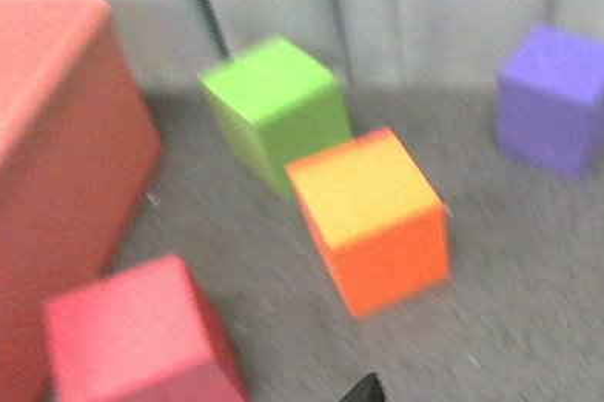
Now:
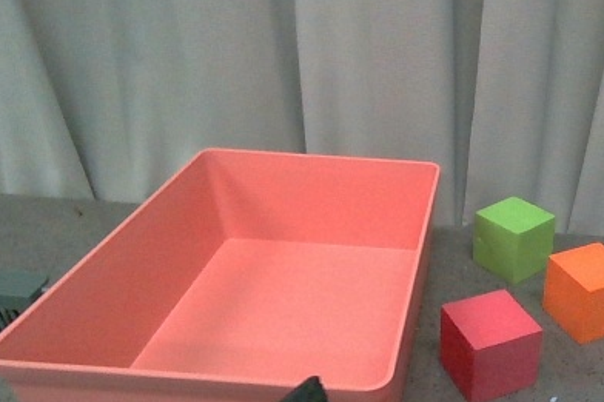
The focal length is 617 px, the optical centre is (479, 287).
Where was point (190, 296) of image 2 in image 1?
out of view
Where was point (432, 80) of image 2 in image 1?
out of view
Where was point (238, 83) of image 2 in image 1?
out of view
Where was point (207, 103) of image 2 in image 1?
out of view
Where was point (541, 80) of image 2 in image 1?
out of view
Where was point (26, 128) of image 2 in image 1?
out of view
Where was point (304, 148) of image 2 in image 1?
out of view
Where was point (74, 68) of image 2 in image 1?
out of view
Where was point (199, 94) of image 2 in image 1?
out of view
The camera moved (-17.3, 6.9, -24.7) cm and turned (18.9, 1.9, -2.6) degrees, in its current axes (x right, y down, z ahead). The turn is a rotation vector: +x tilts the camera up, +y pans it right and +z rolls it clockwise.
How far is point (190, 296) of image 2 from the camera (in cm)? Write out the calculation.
In image 1: out of view, so can't triangulate
Depth by eye ≈ 58.5 cm
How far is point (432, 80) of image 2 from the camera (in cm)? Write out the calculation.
In image 1: out of view, so can't triangulate
Depth by eye ≈ 64.9 cm
